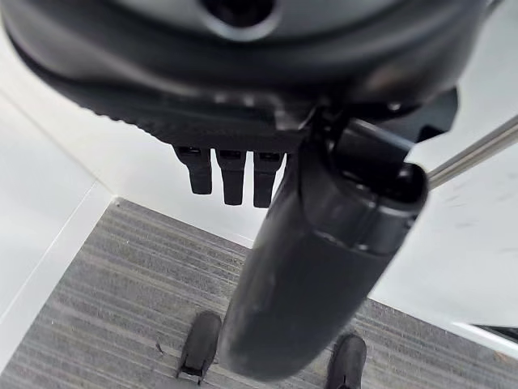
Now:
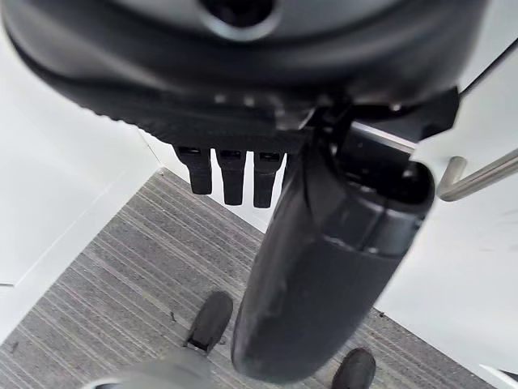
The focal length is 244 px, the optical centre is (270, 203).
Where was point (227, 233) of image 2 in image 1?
[201, 251]
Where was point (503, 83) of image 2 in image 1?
hidden
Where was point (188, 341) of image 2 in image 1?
[180, 370]
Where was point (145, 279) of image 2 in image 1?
[121, 318]
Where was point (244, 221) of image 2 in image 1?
[216, 236]
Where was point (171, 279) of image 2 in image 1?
[151, 311]
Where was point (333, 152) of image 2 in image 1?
on the gripper
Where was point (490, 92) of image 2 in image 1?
hidden
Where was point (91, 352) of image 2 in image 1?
out of view
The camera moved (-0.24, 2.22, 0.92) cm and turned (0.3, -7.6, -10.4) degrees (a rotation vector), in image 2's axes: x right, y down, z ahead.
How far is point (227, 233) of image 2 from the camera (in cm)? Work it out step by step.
In image 1: (201, 251)
Lens distortion: small
Corrected for the turn = (201, 251) rotated by (-0.3, 7.6, 10.4) degrees = (227, 241)
Parallax in y = 241 - 233 = 8 px, too small to triangulate
Estimated depth ≈ 64.3 cm
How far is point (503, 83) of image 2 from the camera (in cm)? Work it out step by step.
In image 1: hidden, so can't triangulate
Estimated depth ≈ 10.2 cm
